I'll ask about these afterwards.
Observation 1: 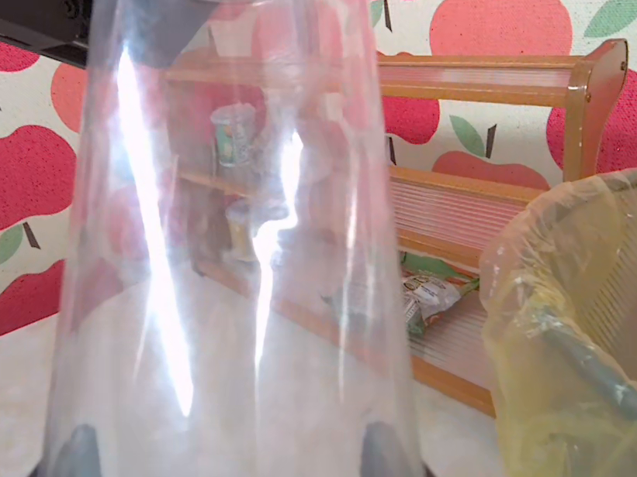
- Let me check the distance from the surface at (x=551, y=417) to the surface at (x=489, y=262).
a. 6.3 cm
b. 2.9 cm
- a. 6.3 cm
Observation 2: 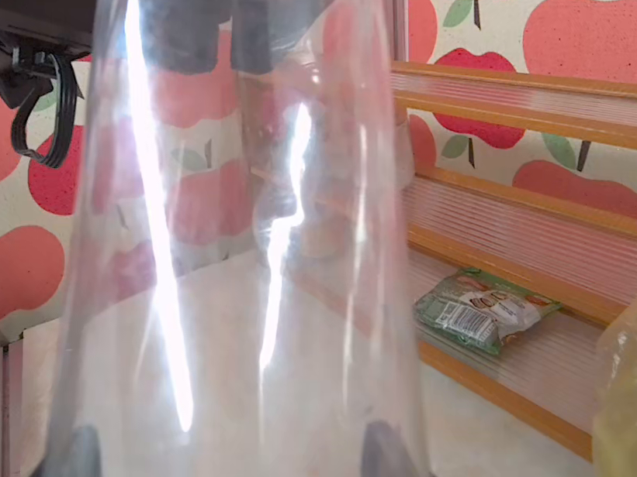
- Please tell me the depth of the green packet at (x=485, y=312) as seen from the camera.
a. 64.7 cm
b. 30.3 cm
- a. 64.7 cm
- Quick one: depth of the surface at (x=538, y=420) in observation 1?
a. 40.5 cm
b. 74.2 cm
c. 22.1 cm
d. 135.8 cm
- c. 22.1 cm
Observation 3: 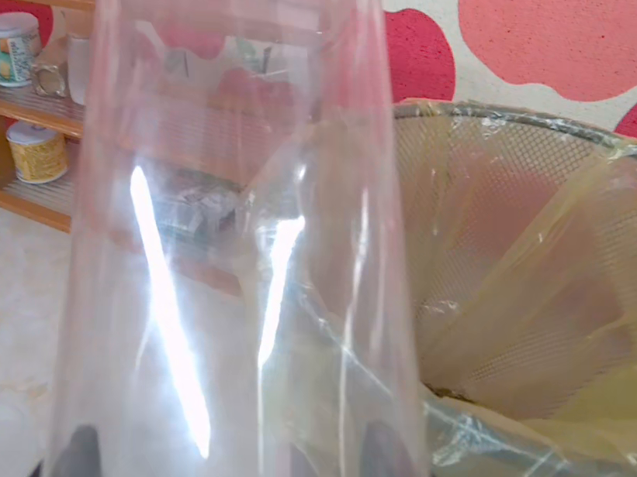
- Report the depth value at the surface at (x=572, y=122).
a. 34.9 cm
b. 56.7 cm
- a. 34.9 cm
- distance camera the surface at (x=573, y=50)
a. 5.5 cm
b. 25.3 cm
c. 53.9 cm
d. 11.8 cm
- c. 53.9 cm
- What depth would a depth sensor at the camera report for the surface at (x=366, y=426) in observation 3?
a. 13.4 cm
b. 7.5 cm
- b. 7.5 cm
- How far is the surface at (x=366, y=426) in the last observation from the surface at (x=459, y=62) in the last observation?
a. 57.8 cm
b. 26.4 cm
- a. 57.8 cm
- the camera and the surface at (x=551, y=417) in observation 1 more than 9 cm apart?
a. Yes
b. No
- a. Yes
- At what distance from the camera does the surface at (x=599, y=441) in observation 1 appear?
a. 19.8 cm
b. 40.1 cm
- a. 19.8 cm
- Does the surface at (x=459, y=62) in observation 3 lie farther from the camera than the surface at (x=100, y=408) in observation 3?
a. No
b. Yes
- b. Yes
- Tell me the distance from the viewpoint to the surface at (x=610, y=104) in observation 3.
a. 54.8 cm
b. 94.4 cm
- a. 54.8 cm
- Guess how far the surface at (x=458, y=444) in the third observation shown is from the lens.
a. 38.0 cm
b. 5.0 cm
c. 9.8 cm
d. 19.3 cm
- d. 19.3 cm
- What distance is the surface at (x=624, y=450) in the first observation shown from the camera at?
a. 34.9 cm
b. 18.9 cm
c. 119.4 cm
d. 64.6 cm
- b. 18.9 cm
